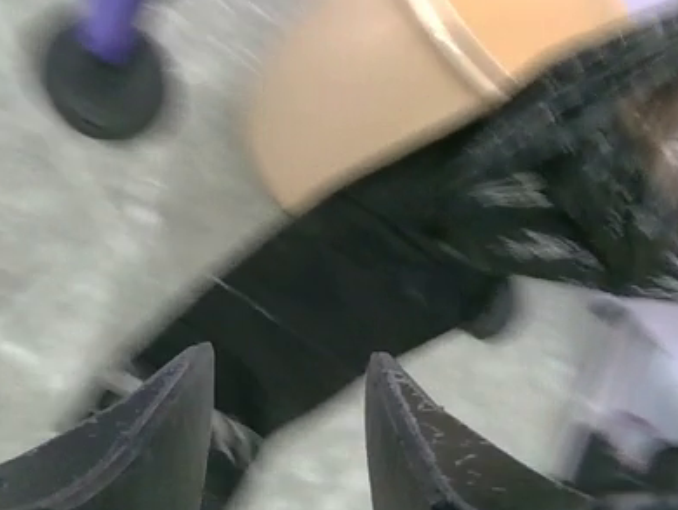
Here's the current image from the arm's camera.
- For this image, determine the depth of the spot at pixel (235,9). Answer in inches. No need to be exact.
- about 26 inches
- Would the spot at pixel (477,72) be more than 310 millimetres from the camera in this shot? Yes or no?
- yes
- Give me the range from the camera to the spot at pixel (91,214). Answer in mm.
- about 485 millimetres
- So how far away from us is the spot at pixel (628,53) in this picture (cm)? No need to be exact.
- about 25 centimetres
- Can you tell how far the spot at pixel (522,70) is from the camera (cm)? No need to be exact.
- about 59 centimetres
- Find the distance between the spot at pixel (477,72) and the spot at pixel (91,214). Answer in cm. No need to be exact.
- about 28 centimetres
